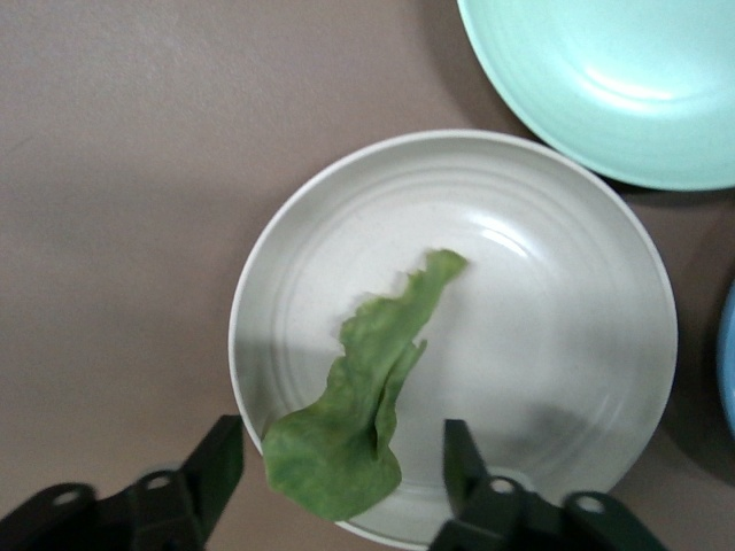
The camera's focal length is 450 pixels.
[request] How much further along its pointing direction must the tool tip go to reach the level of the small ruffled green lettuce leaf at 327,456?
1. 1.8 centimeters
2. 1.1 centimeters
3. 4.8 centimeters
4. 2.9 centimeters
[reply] 4. 2.9 centimeters
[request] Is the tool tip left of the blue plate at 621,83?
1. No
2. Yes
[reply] 2. Yes
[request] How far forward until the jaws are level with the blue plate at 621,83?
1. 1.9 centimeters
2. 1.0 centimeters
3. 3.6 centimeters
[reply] 3. 3.6 centimeters
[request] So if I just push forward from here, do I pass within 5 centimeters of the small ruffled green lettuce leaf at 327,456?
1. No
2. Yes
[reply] 2. Yes
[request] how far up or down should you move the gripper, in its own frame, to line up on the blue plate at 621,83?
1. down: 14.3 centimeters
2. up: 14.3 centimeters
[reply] 2. up: 14.3 centimeters
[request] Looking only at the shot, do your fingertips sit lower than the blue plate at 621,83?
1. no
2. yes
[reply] 2. yes
